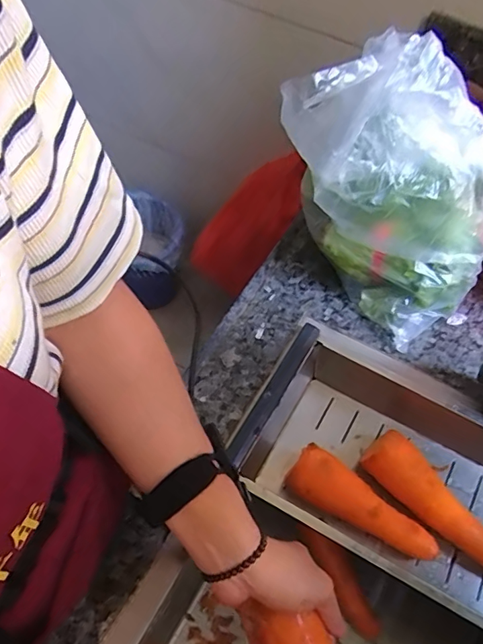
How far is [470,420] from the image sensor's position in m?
0.508

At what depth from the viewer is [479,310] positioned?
0.584 metres

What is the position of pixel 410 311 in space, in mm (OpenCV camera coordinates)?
(185, -9, 528)

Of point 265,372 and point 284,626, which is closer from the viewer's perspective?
point 284,626

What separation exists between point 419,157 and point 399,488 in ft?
1.046

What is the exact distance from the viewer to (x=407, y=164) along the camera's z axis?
16.93 inches

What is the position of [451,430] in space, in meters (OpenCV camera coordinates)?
(0.237, 0.124, 0.530)

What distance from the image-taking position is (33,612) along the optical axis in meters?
0.312

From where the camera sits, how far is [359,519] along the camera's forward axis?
0.469 meters

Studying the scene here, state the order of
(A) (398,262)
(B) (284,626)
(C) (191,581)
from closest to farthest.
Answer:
(B) (284,626), (A) (398,262), (C) (191,581)

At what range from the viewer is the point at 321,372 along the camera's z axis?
57.2 cm

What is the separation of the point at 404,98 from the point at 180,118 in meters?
0.980

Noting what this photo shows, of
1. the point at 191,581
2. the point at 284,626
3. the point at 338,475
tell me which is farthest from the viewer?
the point at 191,581

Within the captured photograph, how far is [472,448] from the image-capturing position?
20.76 inches

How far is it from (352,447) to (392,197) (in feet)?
0.909

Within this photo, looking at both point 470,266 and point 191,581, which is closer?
point 470,266

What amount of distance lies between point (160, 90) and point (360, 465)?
109.8cm

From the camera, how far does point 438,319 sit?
1.834 ft

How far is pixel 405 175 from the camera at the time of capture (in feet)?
1.421

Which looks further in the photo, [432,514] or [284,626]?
[432,514]

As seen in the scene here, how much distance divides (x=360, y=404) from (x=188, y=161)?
96.4 cm

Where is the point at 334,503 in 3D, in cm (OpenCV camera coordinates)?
(9.6, 18.6, 47.5)

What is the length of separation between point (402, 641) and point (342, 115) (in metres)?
0.629
